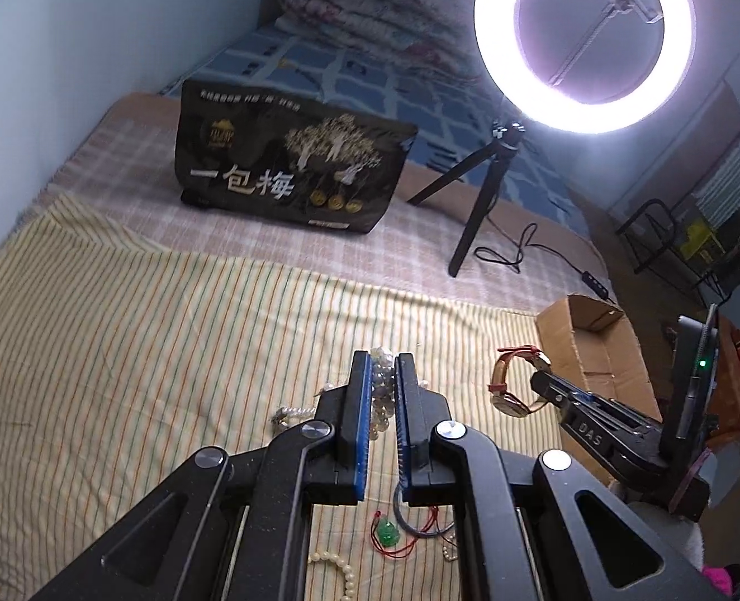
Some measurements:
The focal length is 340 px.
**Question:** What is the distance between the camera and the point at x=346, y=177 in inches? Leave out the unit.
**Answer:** 13.6

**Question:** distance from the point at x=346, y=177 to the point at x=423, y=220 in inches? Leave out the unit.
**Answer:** 6.5

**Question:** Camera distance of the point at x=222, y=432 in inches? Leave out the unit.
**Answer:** 9.5

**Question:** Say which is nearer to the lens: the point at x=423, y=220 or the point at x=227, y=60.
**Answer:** point at x=423, y=220

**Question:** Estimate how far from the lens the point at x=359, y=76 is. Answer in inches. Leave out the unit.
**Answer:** 29.0

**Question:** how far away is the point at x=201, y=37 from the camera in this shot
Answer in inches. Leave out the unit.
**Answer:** 20.1

